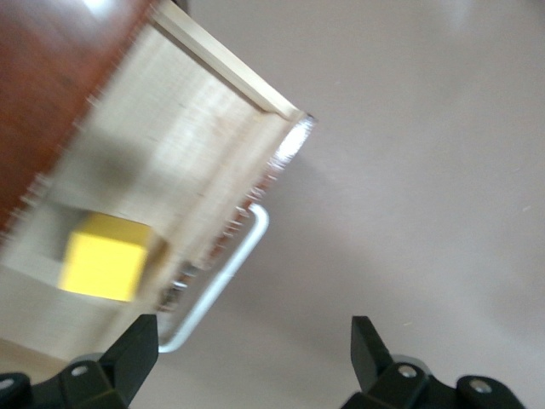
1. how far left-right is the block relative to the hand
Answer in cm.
left 11.3 cm
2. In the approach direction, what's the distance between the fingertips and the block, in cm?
around 7.8 cm
